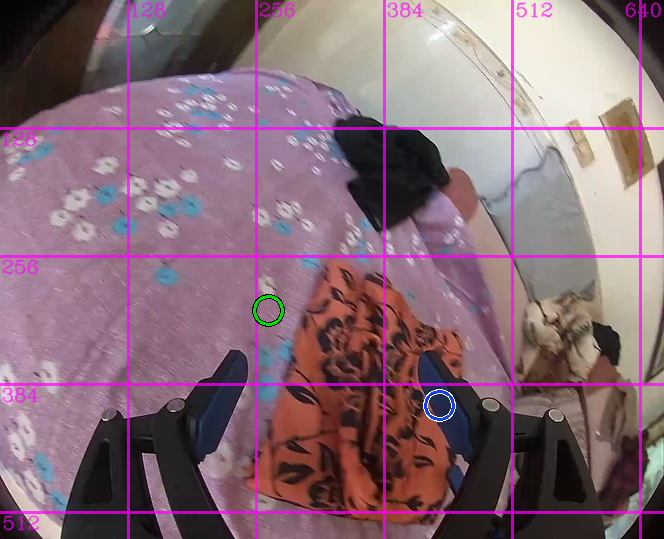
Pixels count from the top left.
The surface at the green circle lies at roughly 9 inches from the camera.
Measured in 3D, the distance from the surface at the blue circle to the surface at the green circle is 7 inches.
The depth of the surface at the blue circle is 3 inches.
